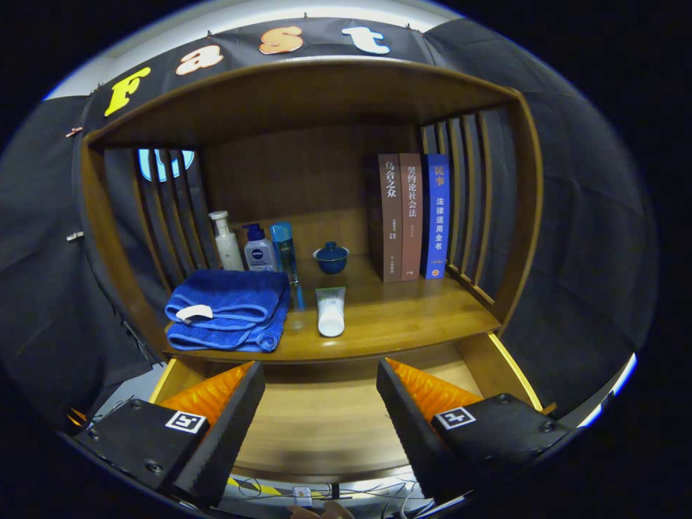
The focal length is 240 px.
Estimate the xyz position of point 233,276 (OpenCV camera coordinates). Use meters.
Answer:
(-0.189, 0.032, 0.365)

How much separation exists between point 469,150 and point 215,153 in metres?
0.547

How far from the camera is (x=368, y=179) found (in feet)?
1.531

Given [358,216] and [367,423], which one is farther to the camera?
[358,216]

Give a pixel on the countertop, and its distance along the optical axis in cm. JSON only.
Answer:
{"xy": [401, 313], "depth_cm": 35.3}

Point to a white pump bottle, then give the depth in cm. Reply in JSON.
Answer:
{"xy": [226, 241], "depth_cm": 42.4}

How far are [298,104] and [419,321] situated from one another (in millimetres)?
416

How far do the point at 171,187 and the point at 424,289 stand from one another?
0.529 m

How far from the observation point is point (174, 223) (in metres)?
0.361

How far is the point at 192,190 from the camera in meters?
0.445

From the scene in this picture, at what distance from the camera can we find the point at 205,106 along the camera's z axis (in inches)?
7.50

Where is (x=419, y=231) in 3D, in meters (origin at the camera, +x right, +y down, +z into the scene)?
(0.133, -0.059, 0.411)

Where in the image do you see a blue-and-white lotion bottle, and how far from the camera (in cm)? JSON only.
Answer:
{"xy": [259, 249], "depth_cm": 45.5}

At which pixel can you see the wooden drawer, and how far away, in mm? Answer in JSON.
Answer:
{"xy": [502, 367], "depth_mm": 245}

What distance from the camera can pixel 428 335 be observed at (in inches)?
11.80

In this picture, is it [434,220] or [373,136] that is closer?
[434,220]

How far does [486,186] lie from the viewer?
0.302 meters

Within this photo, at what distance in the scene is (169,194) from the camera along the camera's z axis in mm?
341

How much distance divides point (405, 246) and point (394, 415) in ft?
1.182

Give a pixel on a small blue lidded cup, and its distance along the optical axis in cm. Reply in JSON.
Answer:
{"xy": [331, 256], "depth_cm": 46.9}

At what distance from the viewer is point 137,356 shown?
82.7 cm

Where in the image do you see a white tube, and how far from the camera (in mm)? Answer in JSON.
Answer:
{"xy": [331, 311], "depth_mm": 333}
